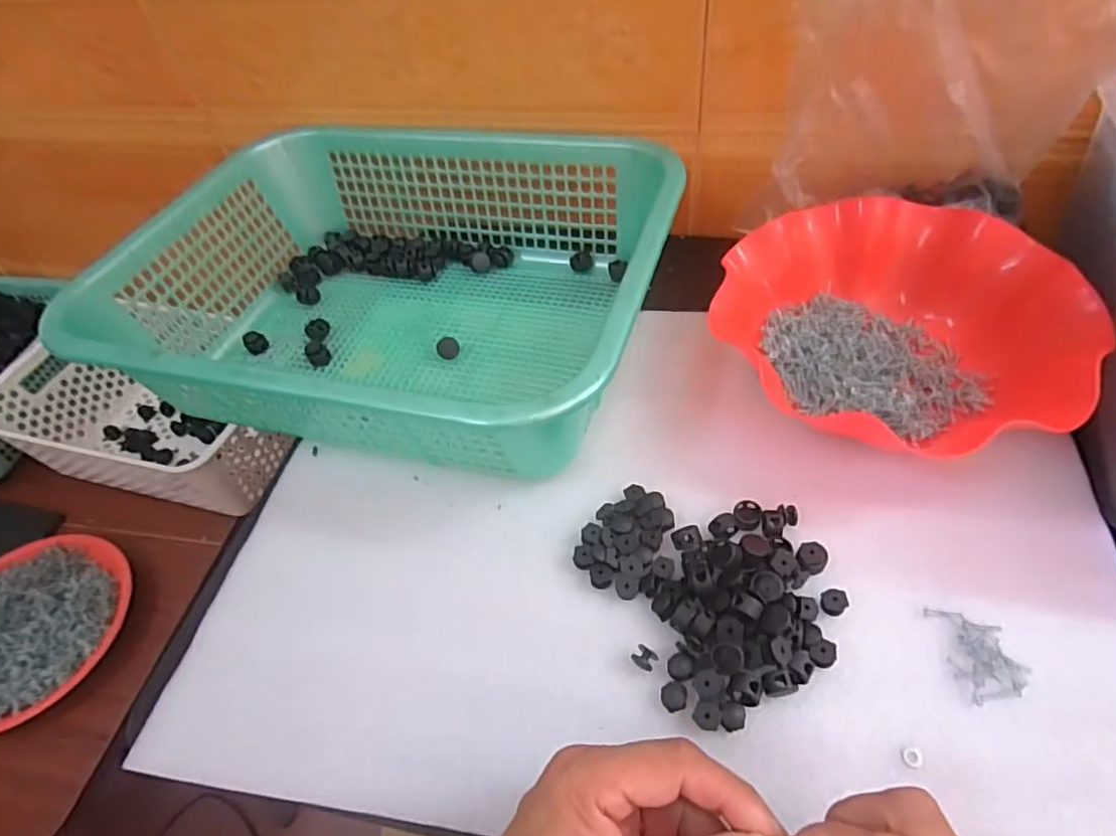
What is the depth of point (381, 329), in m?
0.404
